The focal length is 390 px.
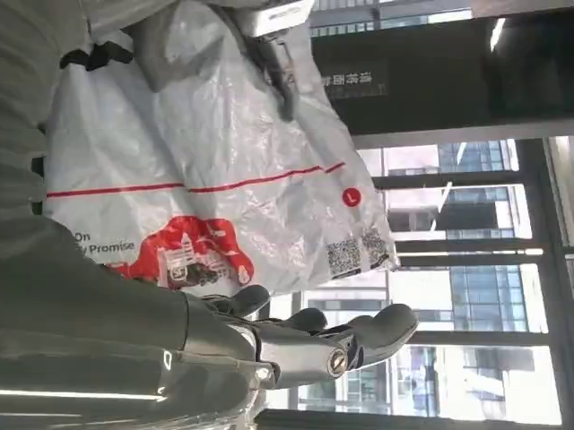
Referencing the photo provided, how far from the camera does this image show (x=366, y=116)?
15.43 inches

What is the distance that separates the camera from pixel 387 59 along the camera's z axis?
0.416m

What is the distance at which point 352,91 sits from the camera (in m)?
0.405

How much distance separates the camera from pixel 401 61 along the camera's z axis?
0.411 metres

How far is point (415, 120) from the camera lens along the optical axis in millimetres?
383

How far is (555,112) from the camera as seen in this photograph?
35.7 cm

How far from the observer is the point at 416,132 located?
38.2cm
